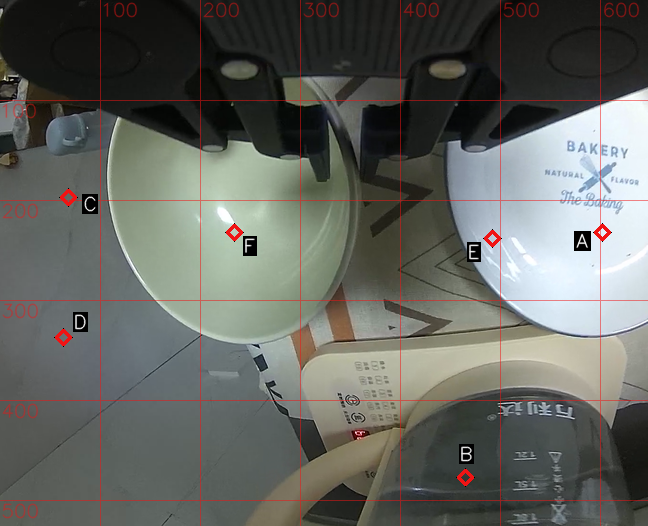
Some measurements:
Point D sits 22.6 in from the camera.
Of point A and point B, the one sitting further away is point A.
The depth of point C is 24.4 in.
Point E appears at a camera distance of 6.7 in.
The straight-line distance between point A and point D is 32.6 in.
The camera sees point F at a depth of 8.6 in.
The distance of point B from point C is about 32.6 in.
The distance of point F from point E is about 5.9 in.
